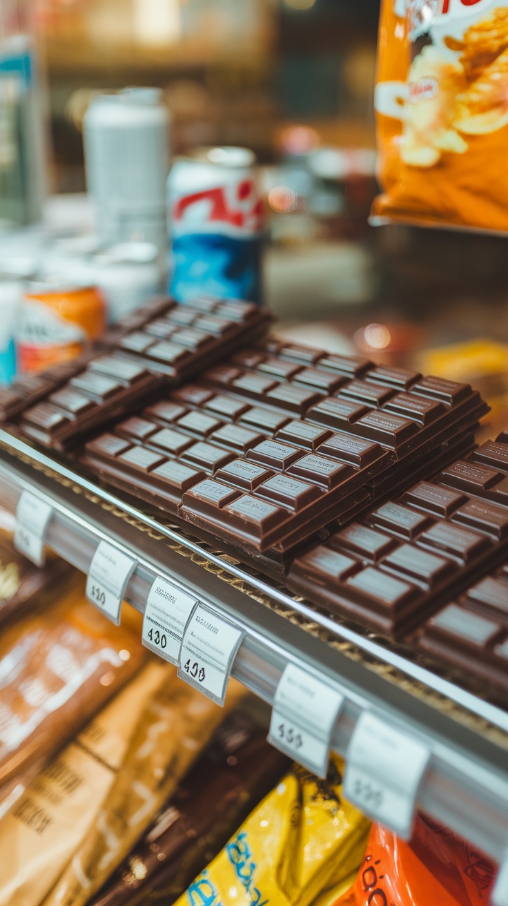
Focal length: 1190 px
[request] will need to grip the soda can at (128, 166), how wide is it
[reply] About 6.4 cm
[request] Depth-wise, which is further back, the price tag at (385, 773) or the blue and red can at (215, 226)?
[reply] The blue and red can
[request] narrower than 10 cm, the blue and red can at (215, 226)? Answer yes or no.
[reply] Yes
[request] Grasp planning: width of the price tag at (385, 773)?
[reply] About 3.5 cm
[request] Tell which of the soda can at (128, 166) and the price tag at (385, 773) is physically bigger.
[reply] The soda can
